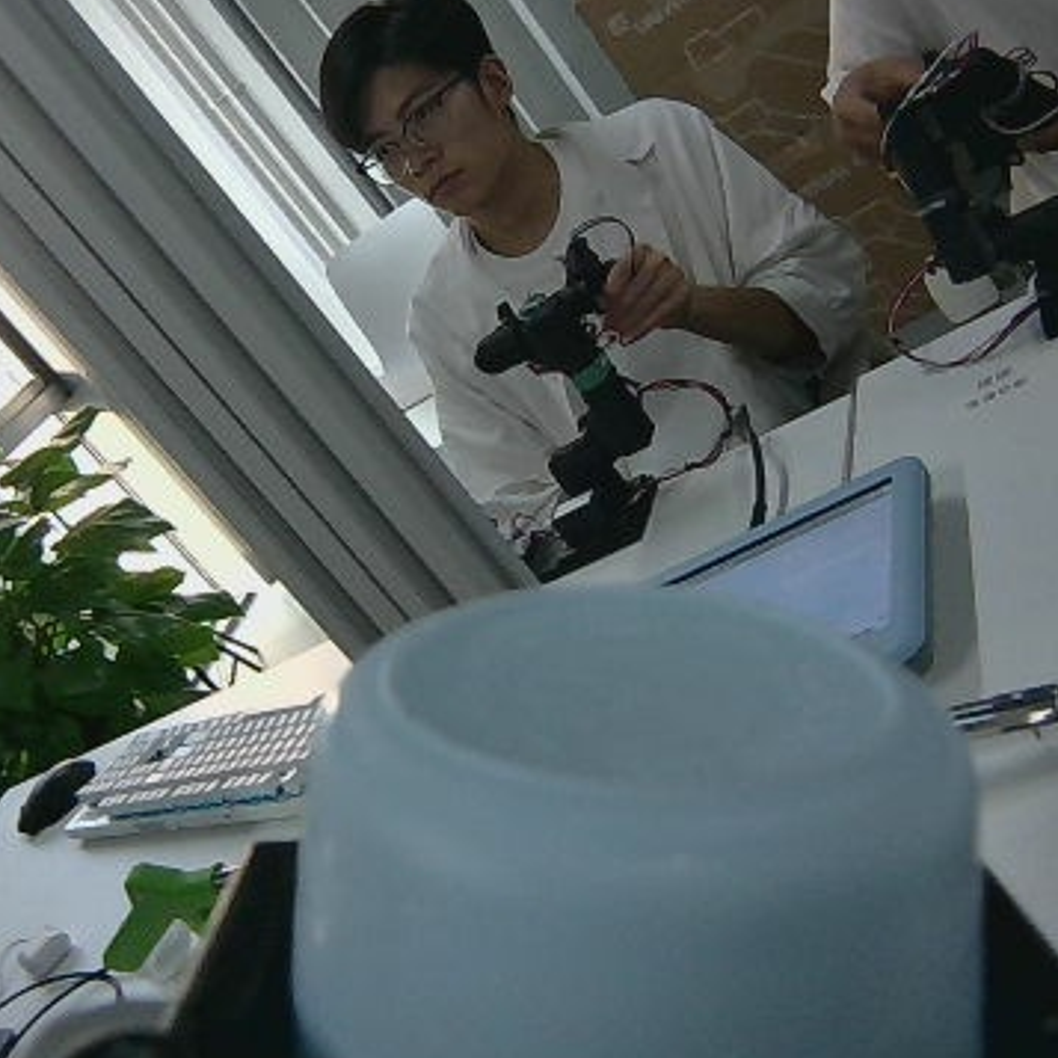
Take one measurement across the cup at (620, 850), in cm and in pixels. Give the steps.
True size ≈ 5.6 cm
Edges: (300, 850), (973, 850)
Apparent size = 973 - 300 = 673 px
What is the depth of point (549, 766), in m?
0.107
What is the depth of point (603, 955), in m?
0.097
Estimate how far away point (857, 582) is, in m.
0.850
